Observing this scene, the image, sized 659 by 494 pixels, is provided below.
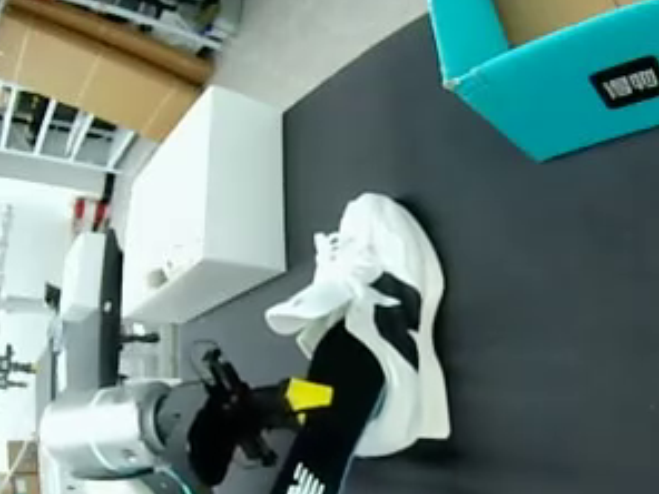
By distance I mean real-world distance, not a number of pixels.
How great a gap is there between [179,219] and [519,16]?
0.584m

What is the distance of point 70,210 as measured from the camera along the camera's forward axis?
16.320ft

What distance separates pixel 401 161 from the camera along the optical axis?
22.55 inches

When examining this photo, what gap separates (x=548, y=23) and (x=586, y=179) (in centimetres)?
19.3

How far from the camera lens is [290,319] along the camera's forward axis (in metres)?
0.437

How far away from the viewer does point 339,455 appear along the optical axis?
362 mm

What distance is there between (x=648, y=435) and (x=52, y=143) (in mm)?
5912

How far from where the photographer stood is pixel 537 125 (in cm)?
37.0

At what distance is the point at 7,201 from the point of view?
15.034ft

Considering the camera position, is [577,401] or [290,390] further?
[290,390]

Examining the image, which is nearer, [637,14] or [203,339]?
[637,14]

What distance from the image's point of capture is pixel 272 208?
0.729m

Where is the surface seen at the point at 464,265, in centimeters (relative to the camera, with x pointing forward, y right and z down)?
(47.1, 13.7, 1.7)

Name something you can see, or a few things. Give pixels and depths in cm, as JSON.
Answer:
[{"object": "shoe", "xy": [375, 305], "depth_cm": 44.7}]

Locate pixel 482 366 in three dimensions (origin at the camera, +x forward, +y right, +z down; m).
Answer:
(0.428, 0.147, 0.112)

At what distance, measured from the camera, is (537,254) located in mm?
410

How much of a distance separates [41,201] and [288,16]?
3788mm

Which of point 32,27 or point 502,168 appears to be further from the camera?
point 32,27
